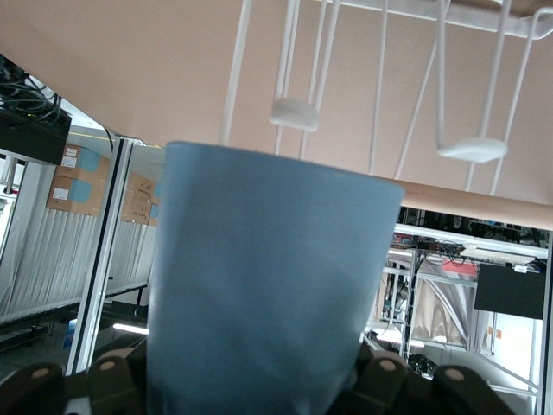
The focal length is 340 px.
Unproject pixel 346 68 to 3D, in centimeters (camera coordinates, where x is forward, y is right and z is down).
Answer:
(37.9, 7.6, -16.2)

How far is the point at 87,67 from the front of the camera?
48.9cm

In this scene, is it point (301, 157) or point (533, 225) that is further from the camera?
point (301, 157)

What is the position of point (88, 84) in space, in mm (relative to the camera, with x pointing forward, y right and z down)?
(548, -315, -209)

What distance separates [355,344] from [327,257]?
0.124 ft

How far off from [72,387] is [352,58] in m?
0.365

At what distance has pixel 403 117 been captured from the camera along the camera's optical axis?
0.480m

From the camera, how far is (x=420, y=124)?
19.27 inches

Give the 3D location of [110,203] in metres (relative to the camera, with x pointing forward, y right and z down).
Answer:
(0.860, -0.436, -0.020)

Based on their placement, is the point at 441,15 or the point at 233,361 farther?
the point at 441,15

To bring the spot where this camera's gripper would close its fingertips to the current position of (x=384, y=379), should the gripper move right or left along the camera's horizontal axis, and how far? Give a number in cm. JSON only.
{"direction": "right", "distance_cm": 4.2}

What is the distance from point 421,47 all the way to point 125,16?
303mm

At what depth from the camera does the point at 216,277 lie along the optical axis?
0.321ft

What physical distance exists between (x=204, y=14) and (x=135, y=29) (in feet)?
0.322

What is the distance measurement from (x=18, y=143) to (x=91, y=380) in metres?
0.760

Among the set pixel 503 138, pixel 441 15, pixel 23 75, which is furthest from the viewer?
pixel 23 75

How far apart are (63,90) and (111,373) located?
2.140ft

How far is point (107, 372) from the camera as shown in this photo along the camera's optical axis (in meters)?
0.104

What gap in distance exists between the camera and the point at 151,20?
0.348m

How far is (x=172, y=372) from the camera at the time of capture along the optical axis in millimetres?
105

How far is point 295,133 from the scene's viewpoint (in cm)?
61.7

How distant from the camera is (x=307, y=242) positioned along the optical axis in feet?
0.314

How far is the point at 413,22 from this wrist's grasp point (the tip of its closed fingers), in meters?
0.288

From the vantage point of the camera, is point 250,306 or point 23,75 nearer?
point 250,306

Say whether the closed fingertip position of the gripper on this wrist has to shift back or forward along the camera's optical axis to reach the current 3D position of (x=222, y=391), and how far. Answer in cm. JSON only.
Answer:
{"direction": "back", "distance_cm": 6.3}

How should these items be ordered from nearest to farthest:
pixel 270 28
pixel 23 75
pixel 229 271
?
pixel 229 271 < pixel 270 28 < pixel 23 75

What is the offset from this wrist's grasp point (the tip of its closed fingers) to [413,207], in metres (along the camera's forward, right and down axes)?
(0.017, 0.083, -0.064)
